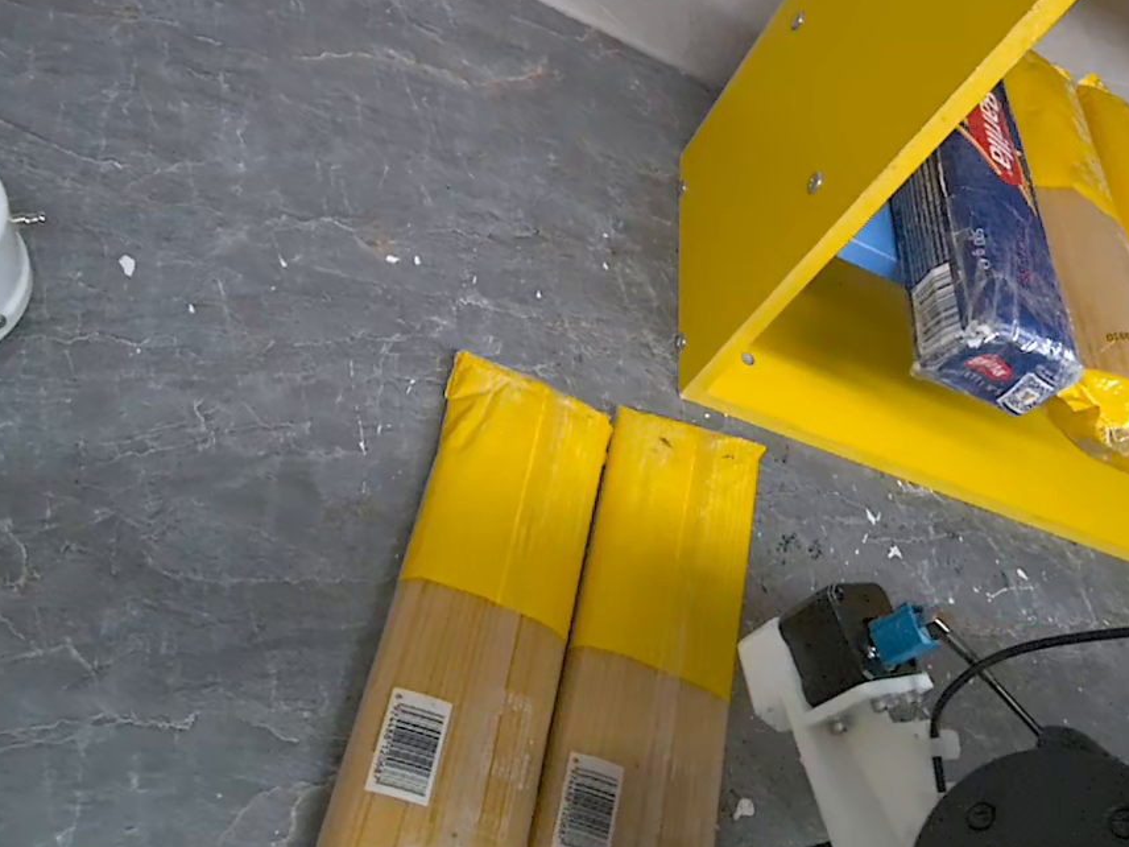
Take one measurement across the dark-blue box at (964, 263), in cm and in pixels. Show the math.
True size ≈ 6.7 cm
Opposite edges: (904, 280), (1047, 241)
Size in the image = √((1047 − 904)² + (280 − 241)²) = 148 px
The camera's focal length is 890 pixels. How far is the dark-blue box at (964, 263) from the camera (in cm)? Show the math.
Distance from the camera = focal length × true size ÷ size in the image = 890 × 6.7 ÷ 148 = 40.3 cm
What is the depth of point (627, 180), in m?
0.601
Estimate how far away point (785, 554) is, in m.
0.512
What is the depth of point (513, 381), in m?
0.455
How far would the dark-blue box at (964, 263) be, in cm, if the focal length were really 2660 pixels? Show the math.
Distance from the camera = focal length × true size ÷ size in the image = 2660 × 6.7 ÷ 148 = 120.4 cm
